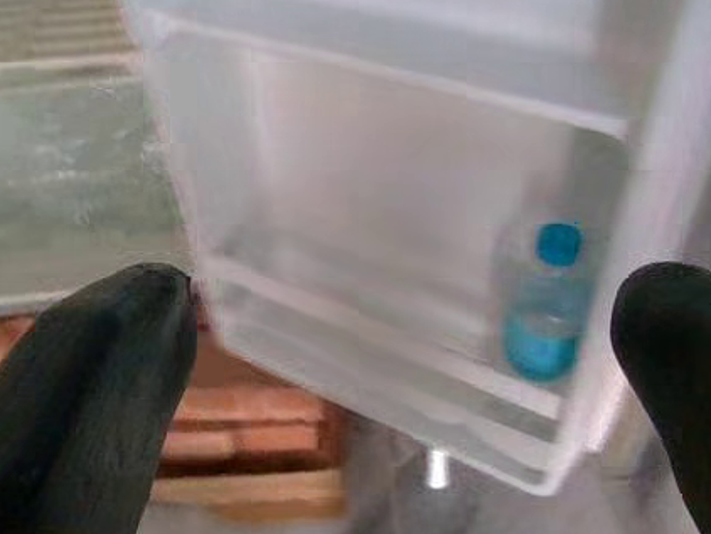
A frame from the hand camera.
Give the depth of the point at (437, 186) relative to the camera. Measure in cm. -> Depth: 52.3 cm.
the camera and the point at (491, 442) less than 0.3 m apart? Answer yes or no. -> no
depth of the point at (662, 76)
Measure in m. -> Somewhere near 0.299 m.
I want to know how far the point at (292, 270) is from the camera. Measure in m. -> It's 0.655 m away.
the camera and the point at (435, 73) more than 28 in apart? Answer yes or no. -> no
